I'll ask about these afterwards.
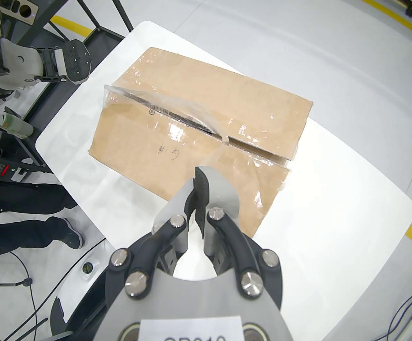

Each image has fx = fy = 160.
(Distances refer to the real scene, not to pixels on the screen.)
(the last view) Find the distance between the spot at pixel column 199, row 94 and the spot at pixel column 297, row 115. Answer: 16.0 centimeters
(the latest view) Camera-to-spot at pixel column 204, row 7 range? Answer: 127.2 centimeters
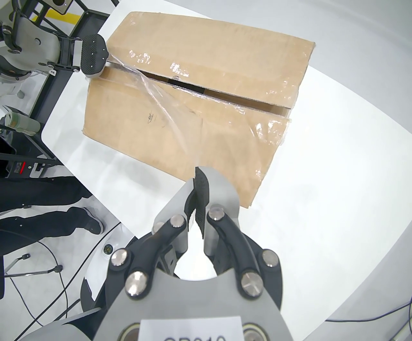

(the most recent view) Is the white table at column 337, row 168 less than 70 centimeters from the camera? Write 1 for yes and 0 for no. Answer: 1
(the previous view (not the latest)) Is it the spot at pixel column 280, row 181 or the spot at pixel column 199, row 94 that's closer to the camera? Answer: the spot at pixel column 280, row 181
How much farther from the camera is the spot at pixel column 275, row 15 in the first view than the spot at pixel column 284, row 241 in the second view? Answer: 85.5 centimeters
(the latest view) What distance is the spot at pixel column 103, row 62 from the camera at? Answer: 23.8 centimeters
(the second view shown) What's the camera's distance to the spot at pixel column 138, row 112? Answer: 24.1 centimeters
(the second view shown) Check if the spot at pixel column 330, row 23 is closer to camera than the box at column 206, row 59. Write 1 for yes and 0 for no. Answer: 0
